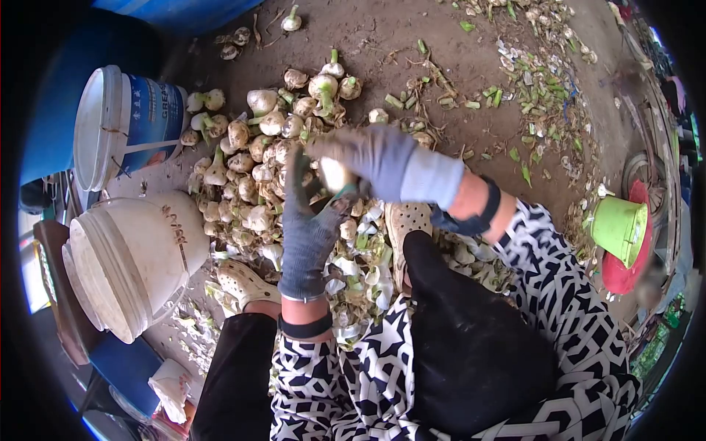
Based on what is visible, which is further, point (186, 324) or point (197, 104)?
point (186, 324)

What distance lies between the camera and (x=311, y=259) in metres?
0.247

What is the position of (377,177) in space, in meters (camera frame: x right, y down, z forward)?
(0.016, -0.045, 0.251)

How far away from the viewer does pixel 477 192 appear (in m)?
0.239

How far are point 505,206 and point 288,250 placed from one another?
0.879 ft

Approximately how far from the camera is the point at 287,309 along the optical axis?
0.842 ft

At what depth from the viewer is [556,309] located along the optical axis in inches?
5.90

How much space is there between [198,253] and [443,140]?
2.373 ft

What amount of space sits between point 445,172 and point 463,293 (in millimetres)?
137

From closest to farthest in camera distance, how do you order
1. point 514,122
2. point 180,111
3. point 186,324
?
point 180,111
point 514,122
point 186,324

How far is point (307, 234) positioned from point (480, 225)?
20.4cm

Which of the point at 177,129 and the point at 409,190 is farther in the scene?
the point at 177,129

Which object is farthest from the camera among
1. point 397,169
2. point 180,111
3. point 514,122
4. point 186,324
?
point 186,324

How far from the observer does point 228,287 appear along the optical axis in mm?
515

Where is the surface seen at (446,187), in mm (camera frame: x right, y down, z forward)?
(94, -33, 245)

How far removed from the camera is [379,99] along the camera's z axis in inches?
18.44

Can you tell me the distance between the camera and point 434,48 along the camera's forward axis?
1.399 feet

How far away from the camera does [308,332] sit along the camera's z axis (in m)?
0.254

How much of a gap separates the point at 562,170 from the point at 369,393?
80.6cm

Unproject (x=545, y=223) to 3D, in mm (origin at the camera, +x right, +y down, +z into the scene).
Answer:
(228, 8, 218)

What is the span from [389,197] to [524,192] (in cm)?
51.4

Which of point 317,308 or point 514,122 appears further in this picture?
point 514,122

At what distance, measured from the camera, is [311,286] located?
25.6cm
